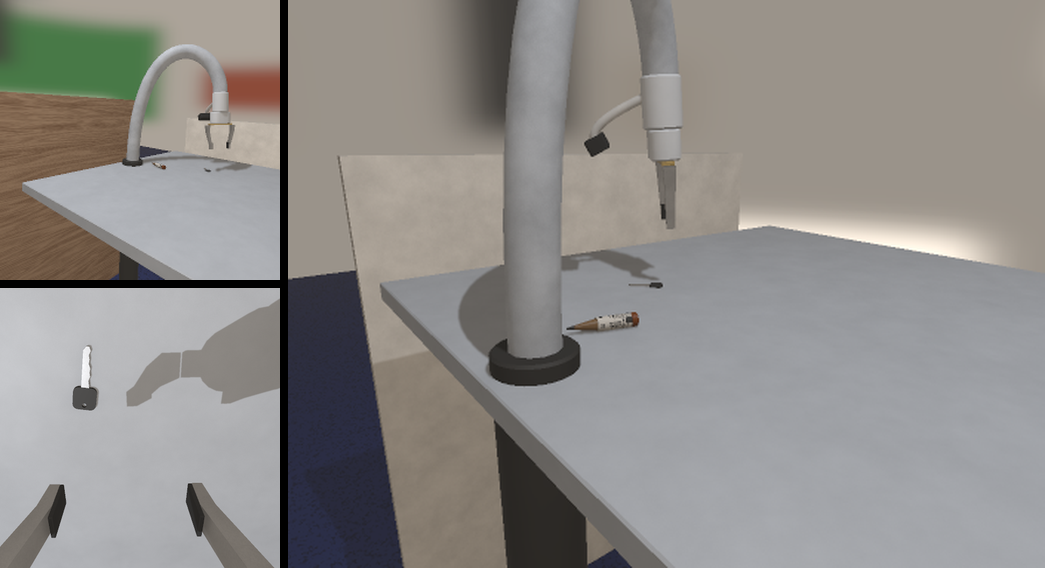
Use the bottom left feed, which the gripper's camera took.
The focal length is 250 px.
Q: What distance is the key located at (84, 389) from the camera at?
A: 20.7cm
Q: Which is at a greater distance from the camera, the spot at pixel (75, 434) or the spot at pixel (258, 532)?
A: The spot at pixel (258, 532)
Q: At what distance from the camera does the spot at pixel (82, 473) appear?
A: 25.3cm
Q: Judging from the image, how far is the key located at (84, 389) from the spot at pixel (38, 369)?
A: 4.0cm
Q: Estimate the distance from the camera to the spot at pixel (38, 369).
A: 19.9cm
Q: Distance of the spot at pixel (119, 409) relative to the spot at pixel (75, 434)?
A: 4.8cm
Q: I want to know how far the spot at pixel (240, 434) is from the camera.
A: 24.7cm
